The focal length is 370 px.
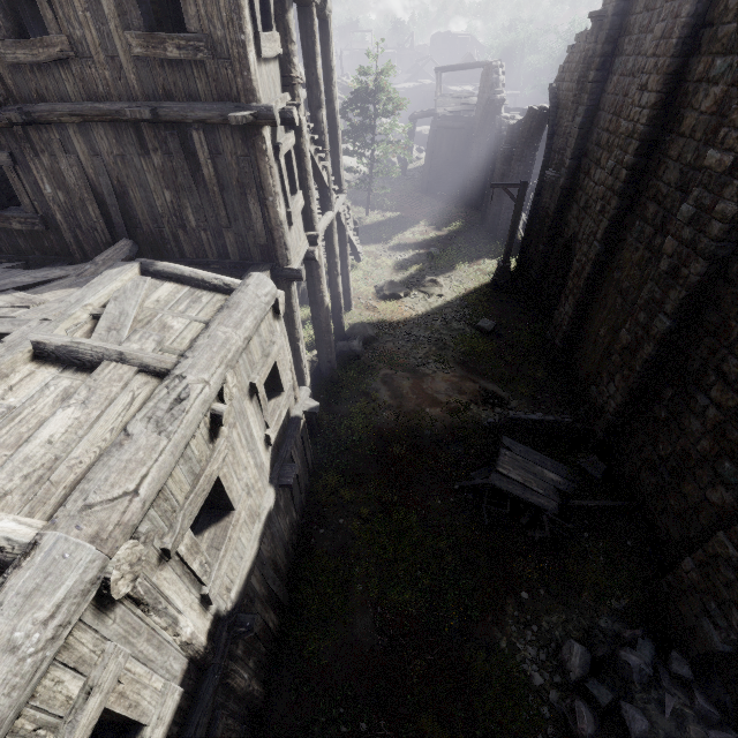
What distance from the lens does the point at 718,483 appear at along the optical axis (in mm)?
6805

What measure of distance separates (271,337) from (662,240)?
31.1 ft

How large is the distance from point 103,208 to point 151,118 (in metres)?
2.42

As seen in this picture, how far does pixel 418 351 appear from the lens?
14.5m

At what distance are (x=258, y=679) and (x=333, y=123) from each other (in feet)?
47.1

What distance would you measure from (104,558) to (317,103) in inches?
436

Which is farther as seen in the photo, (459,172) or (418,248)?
(459,172)

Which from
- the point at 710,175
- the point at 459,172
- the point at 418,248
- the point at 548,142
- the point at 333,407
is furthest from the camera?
the point at 459,172

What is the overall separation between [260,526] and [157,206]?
256 inches

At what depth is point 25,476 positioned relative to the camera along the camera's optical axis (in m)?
3.33

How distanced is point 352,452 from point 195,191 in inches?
286

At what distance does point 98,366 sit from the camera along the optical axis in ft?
14.4

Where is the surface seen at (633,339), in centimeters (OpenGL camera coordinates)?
(650, 72, -906)

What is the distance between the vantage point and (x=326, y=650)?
6.76 m

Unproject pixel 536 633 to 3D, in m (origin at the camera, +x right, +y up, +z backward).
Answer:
(3.31, -5.22, -7.28)

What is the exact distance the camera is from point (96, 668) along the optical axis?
9.23 feet

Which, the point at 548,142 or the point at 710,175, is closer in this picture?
the point at 710,175

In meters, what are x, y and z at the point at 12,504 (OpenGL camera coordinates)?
(-3.05, -1.16, -3.16)

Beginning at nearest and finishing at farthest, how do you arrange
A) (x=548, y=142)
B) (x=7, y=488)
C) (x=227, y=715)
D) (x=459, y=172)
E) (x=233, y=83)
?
(x=7, y=488), (x=227, y=715), (x=233, y=83), (x=548, y=142), (x=459, y=172)

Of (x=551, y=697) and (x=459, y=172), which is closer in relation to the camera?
(x=551, y=697)

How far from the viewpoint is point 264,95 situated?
21.9 ft

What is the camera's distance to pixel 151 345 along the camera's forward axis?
4.68 metres

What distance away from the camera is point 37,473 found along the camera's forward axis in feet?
11.1
